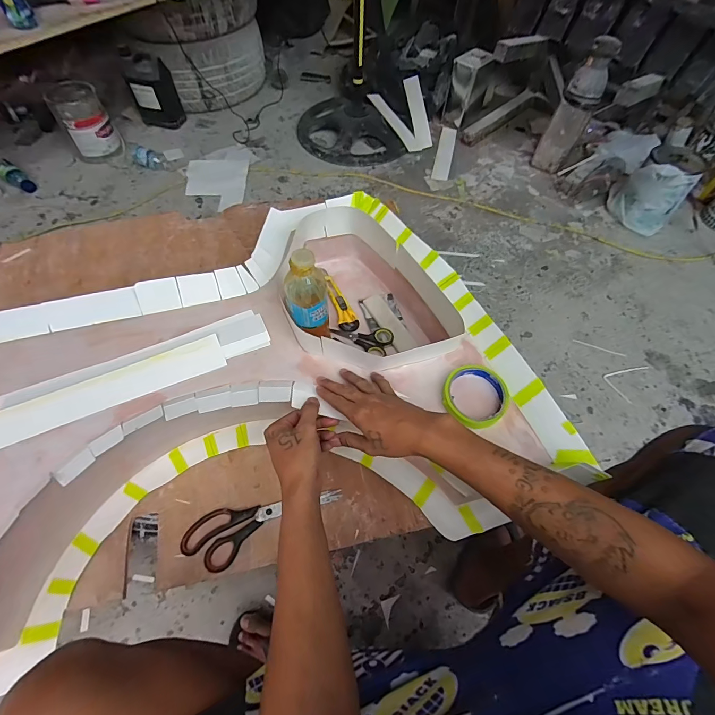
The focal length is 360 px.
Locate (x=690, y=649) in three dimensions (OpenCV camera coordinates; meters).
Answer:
(0.241, 0.212, 0.264)

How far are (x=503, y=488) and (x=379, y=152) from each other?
1.46m

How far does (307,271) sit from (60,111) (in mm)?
1453

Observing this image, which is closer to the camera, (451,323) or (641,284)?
(451,323)

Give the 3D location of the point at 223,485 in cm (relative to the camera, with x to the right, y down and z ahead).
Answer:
(-21.8, 20.8, 59.2)

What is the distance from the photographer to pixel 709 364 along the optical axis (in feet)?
3.25

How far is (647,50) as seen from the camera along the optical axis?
127.6 centimetres

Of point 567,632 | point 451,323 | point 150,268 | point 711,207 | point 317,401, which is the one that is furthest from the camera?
point 711,207

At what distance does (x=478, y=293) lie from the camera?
1.11m

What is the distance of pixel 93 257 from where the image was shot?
2.732ft

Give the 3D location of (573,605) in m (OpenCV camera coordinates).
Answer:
(0.214, 0.245, 0.360)

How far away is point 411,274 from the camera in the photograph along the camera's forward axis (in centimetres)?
62.6

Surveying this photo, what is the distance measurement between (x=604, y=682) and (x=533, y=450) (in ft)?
0.76

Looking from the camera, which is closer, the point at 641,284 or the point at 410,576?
the point at 410,576

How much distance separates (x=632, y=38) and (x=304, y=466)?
72.74 inches

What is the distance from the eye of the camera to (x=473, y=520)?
1.830 ft

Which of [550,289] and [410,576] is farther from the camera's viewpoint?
[550,289]

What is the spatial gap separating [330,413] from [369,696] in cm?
29.4

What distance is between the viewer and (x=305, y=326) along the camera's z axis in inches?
21.31

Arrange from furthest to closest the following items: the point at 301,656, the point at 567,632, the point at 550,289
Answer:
the point at 550,289, the point at 567,632, the point at 301,656

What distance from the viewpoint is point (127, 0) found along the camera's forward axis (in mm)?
1076

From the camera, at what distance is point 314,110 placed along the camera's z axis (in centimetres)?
160.3

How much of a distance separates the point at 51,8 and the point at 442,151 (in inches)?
51.08
